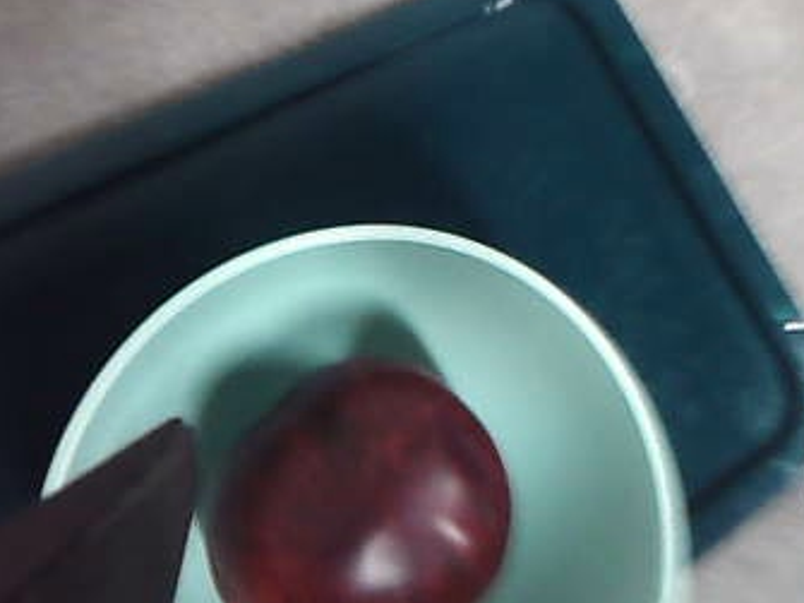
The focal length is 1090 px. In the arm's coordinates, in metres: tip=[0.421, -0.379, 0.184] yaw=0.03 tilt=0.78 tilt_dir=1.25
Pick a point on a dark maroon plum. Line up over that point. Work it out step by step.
Dark maroon plum: at (361, 515)
Going straight down, the gripper lands at: (352, 508)
Offset right in the image ≈ 0.002 m
Offset up in the image ≈ -0.001 m
Image right, in the arm's axes = (cos(yaw), sin(yaw)) = (cos(0.03), sin(0.03)) = (1.000, 0.030)
Image up, in the arm's axes = (-sin(yaw), cos(yaw)) = (-0.030, 1.000)
Move = offset right * image right + offset up * image up = 0.002 * (1.000, 0.030) + (-0.001) * (-0.030, 1.000) = (0.002, -0.001) m
New position = tip + move = (0.421, -0.379) + (0.002, -0.001) = (0.423, -0.380) m
Length of the move = sqrt(0.002^2 + (-0.001)^2) = 0.002 m
Lined up before moving (within 0.02 m)? 0.002 < 0.02, so yes
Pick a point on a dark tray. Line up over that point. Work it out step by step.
Dark tray: at (560, 130)
Going straight down, the gripper lands at: (352, 508)
Offset right in the image ≈ 0.062 m
Offset up in the image ≈ 0.104 m
Image right, in the arm's axes = (cos(yaw), sin(yaw)) = (cos(0.03), sin(0.03)) = (1.000, 0.030)
Image up, in the arm's axes = (-sin(yaw), cos(yaw)) = (-0.030, 1.000)
Move = offset right * image right + offset up * image up = 0.062 * (1.000, 0.030) + 0.104 * (-0.030, 1.000) = (0.059, 0.106) m
New position = tip + move = (0.421, -0.379) + (0.059, 0.106) = (0.480, -0.273) m
Length of the move = sqrt(0.059^2 + 0.106^2) = 0.121 m
Lined up before moving (within 0.02 m)? 0.121 >= 0.02, so no
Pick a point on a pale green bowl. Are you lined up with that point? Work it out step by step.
Pale green bowl: at (613, 397)
Going straight down, the gripper lands at: (352, 508)
Offset right in the image ≈ 0.054 m
Offset up in the image ≈ 0.022 m
Image right, in the arm's axes = (cos(yaw), sin(yaw)) = (cos(0.03), sin(0.03)) = (1.000, 0.030)
Image up, in the arm's axes = (-sin(yaw), cos(yaw)) = (-0.030, 1.000)
Move = offset right * image right + offset up * image up = 0.054 * (1.000, 0.030) + 0.022 * (-0.030, 1.000) = (0.053, 0.024) m
New position = tip + move = (0.421, -0.379) + (0.053, 0.024) = (0.474, -0.355) m
Length of the move = sqrt(0.053^2 + 0.024^2) = 0.058 m
Lined up (within 0.02 m)? 0.058 >= 0.02, so no
